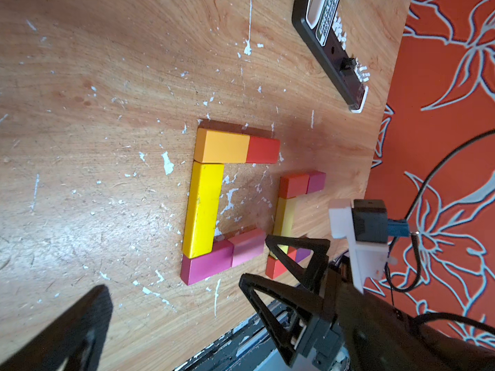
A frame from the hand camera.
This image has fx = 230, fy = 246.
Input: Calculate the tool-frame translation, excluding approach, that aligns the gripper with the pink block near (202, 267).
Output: left: 22 millimetres, down: 113 millimetres
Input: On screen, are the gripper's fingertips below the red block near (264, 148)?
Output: yes
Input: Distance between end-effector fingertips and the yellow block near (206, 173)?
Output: 135 millimetres
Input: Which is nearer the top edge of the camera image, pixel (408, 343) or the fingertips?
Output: the fingertips
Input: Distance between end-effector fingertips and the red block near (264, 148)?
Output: 196 millimetres
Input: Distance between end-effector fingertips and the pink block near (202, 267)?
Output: 160 millimetres
